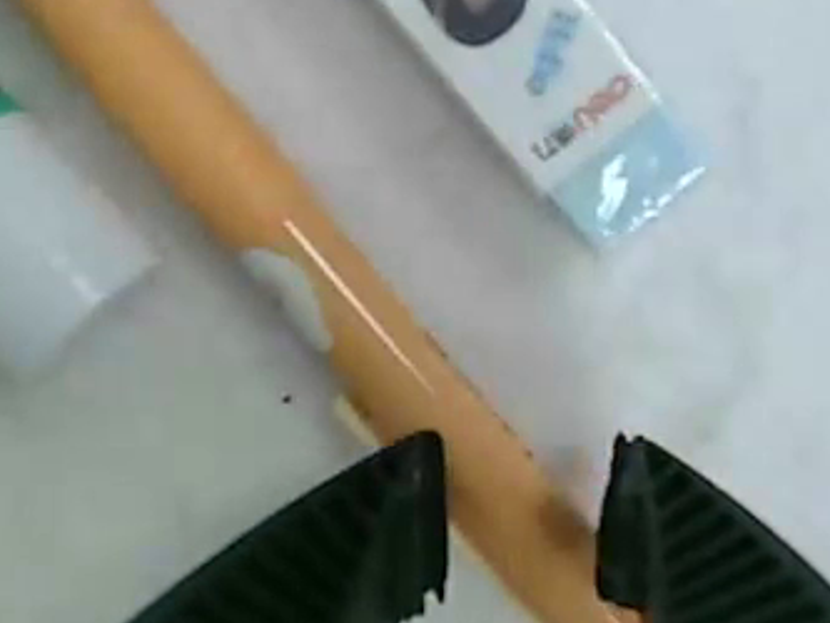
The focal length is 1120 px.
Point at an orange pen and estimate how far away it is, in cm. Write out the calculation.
Location: (148, 76)
Opposite edges: (212, 231), (291, 166)
Size in pixels = sqrt((291 - 212)**2 + (231 - 166)**2) = 102 px
Real size ~ 1.2 cm
Distance from the camera = focal length * real size / size in pixels = 1120 * 1.2 / 102 = 13.2 cm
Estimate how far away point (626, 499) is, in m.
0.116
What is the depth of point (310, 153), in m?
0.137
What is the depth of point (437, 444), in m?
0.134
